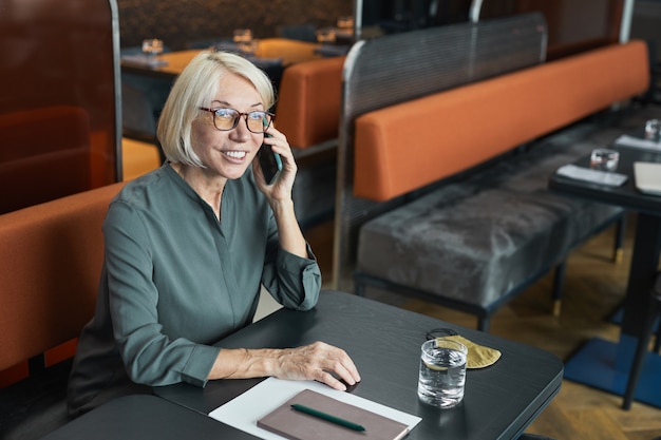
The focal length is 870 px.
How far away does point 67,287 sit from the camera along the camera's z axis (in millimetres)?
2332

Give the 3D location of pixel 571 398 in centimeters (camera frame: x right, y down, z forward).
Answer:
(93, 68, 336)

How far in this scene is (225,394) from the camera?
1.70m

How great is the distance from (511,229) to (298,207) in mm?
1173

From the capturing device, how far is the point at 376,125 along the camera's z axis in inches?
136

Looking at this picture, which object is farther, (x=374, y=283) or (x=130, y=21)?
(x=130, y=21)

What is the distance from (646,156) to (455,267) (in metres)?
1.09

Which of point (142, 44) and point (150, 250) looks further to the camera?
point (142, 44)

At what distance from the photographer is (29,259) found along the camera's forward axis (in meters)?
2.22

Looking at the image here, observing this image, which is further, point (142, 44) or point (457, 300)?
point (142, 44)

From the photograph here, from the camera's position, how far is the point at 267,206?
2213 mm

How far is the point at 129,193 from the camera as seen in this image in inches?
76.2

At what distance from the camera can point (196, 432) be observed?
153 centimetres

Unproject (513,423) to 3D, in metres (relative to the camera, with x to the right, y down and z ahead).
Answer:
(0.35, 0.38, 1.65)

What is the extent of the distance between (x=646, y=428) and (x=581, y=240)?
1107 millimetres

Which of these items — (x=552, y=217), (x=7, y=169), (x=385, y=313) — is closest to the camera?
(x=385, y=313)

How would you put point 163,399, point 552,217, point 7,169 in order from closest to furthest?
point 163,399 < point 7,169 < point 552,217

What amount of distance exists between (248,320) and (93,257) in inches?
19.8

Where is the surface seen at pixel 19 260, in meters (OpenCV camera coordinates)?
(-0.78, 0.10, 2.20)

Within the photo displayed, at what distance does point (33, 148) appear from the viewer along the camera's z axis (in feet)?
8.43

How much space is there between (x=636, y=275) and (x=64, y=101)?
2259mm

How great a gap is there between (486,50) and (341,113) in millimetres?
1470

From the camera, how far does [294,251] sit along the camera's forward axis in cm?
218
